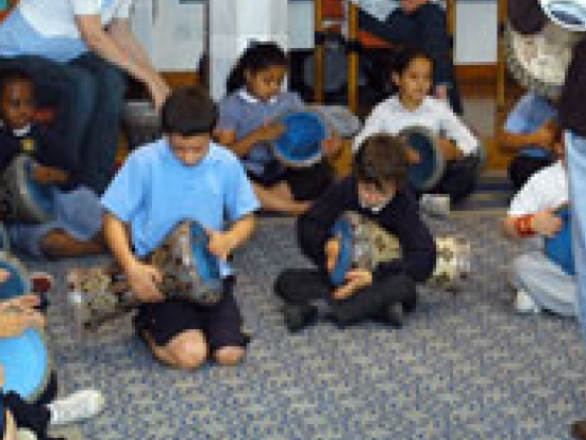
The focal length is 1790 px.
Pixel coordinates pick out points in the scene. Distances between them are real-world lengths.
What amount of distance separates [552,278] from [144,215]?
4.47ft

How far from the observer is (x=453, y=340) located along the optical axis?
5.66 m

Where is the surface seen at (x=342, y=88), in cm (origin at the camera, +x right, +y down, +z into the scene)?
(28, -74, 1006)

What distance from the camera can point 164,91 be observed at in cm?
694

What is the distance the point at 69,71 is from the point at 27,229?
754mm

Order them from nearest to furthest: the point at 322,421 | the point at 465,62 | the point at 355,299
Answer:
the point at 322,421, the point at 355,299, the point at 465,62

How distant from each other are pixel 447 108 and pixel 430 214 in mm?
462

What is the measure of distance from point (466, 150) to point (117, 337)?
2.18 m

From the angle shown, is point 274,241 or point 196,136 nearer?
point 196,136

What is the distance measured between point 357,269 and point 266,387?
75 cm

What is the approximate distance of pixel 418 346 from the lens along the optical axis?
5597 millimetres

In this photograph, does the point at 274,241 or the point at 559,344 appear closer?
the point at 559,344

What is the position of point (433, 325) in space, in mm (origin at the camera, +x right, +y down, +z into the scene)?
(460, 345, 5839)

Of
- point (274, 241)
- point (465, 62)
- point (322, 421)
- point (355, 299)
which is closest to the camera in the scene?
point (322, 421)

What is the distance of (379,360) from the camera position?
5452 millimetres

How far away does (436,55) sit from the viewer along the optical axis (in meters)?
8.98

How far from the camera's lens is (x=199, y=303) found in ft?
17.8

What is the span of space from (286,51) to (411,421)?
389cm

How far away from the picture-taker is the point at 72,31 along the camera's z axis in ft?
24.1

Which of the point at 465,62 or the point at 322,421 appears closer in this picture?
the point at 322,421

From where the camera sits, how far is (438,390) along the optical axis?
515 centimetres

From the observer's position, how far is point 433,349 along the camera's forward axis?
556 centimetres

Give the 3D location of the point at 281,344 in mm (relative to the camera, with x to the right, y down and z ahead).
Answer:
(-36, 391, 5639)
